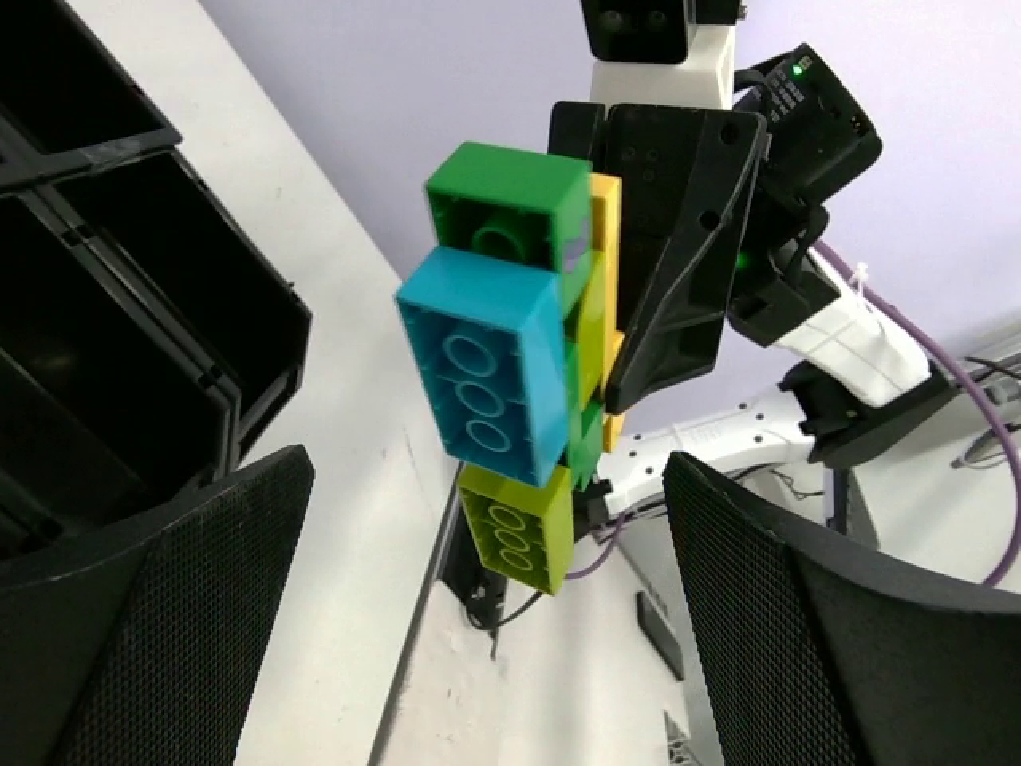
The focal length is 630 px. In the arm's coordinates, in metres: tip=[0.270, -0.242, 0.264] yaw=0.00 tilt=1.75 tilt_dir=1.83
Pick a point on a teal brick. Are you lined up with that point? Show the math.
Teal brick: pixel (487, 375)
Going straight down, the gripper lands at: (483, 461)
Error right in the image: about -0.016 m
Error up in the image: about 0.005 m
Image right, in the arm's axes = (cos(yaw), sin(yaw)) = (cos(0.00), sin(0.00)) = (1.000, 0.000)
Image up, in the arm's axes = (-sin(yaw), cos(yaw)) = (0.000, 1.000)
Move = error right * image right + error up * image up = -0.016 * (1.000, 0.000) + 0.005 * (0.000, 1.000) = (-0.016, 0.005) m
New position = tip + move = (0.270, -0.242) + (-0.016, 0.005) = (0.254, -0.237) m
Length of the move = sqrt((-0.016)^2 + 0.005^2) = 0.017 m
Lined up (within 0.02 m)? 0.017 < 0.02, so yes
